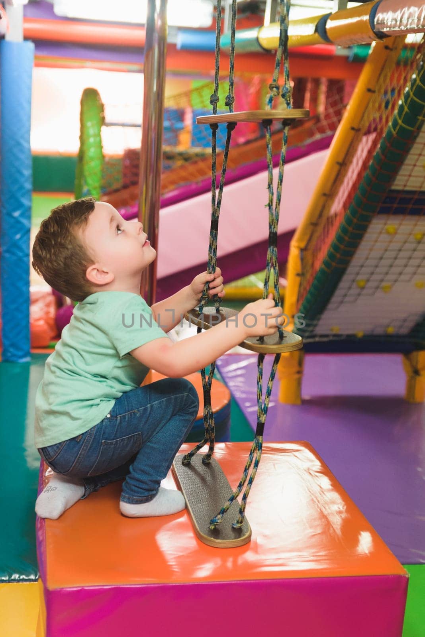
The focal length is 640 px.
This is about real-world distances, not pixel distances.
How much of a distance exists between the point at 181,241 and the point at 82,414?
271 centimetres

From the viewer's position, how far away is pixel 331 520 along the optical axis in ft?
4.21

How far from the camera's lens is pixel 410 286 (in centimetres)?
263

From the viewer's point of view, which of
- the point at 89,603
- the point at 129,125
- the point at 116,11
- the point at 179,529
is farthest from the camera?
the point at 129,125

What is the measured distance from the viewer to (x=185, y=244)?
3.90m

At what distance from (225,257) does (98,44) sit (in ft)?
6.30

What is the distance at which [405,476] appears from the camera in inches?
84.0

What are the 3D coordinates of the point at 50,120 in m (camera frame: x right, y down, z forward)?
(-2.27, -2.77, 8.92)

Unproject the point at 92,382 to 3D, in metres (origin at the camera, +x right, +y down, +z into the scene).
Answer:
(-0.24, 0.13, 1.29)

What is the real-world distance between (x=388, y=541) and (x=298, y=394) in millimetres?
1122

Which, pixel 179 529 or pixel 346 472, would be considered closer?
pixel 179 529

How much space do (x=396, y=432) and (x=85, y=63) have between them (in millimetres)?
4543

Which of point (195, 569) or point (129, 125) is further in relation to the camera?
point (129, 125)

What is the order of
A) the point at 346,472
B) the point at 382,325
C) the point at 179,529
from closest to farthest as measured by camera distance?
the point at 179,529 → the point at 346,472 → the point at 382,325

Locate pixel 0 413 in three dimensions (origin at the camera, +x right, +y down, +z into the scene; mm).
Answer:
(-804, 360, 2426)

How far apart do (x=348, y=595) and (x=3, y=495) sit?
1100mm

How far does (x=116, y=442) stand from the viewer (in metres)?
1.27

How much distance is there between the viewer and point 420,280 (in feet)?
8.54

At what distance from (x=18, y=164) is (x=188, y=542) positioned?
8.26 ft

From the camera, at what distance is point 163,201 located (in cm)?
399

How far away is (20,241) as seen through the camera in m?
3.23

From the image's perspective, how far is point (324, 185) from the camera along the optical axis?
2547mm

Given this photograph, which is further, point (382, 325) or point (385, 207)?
point (382, 325)
